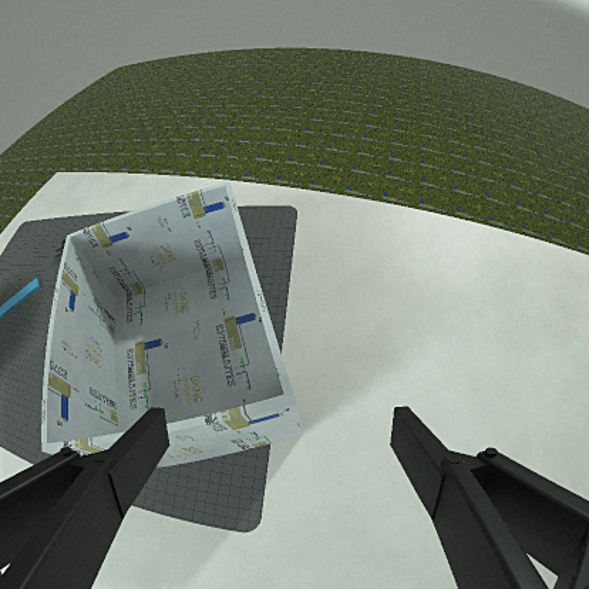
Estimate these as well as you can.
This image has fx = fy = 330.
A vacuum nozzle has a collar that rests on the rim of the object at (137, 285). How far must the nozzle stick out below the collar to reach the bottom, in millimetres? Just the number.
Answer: 103
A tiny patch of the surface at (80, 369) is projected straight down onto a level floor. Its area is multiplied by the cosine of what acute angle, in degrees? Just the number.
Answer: 90
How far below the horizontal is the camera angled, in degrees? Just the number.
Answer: 56
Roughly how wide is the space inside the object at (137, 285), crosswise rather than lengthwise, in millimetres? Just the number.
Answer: 161
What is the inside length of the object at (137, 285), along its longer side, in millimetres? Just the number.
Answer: 195
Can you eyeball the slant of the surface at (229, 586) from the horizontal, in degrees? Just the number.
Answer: 0
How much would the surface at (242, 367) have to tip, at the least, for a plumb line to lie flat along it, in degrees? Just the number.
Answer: 90
